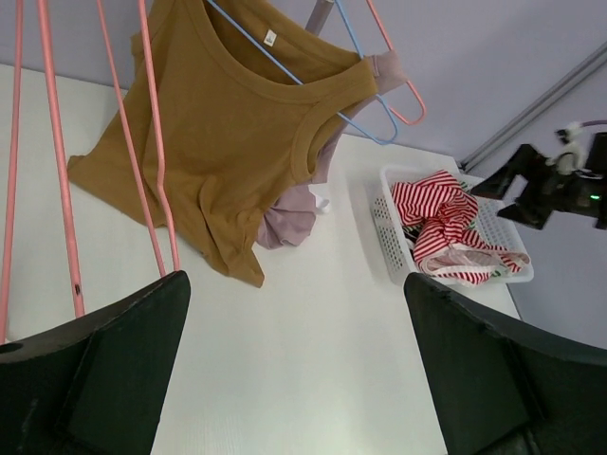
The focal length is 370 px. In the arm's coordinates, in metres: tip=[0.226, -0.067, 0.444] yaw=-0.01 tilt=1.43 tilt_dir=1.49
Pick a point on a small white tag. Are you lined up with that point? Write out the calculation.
Small white tag: pixel (270, 37)
Where the gripper would land, going straight down: (169, 400)
Error right in the picture ≈ 0.009 m
Error up in the picture ≈ 0.356 m
Picture right, in the arm's axes = (cos(yaw), sin(yaw)) = (cos(-0.01), sin(-0.01)) = (1.000, -0.010)
Picture up, in the arm's axes = (-sin(yaw), cos(yaw)) = (0.010, 1.000)
Move = error right · picture right + error up · picture up = 0.009 · (1.000, -0.010) + 0.356 · (0.010, 1.000) = (0.013, 0.356) m
Goal = tip + move = (0.226, -0.067) + (0.013, 0.356) = (0.239, 0.289) m
Length of the move = √(0.013² + 0.356²) = 0.356 m
Lined up (within 0.02 m)? 0.356 ≥ 0.02, so no
